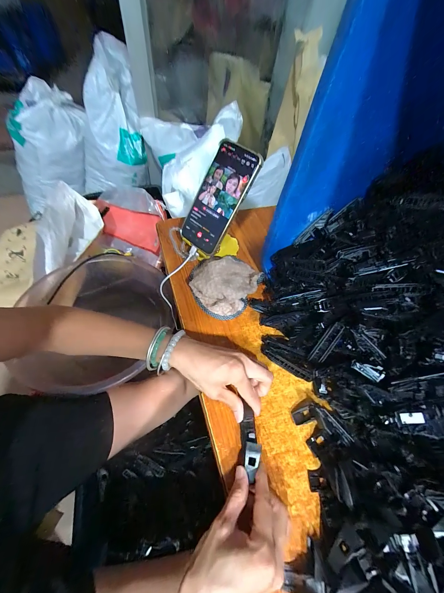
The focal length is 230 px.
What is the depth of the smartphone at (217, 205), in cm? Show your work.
Edges: (244, 147), (193, 246)
Real size across the view ≈ 18.3 cm
Size in pixels = √((244 - 193)² + (246 - 147)²) = 111 px
Depth = focal length × real size / size in pixels = 230 × 18.3 / 111 = 37.9 cm
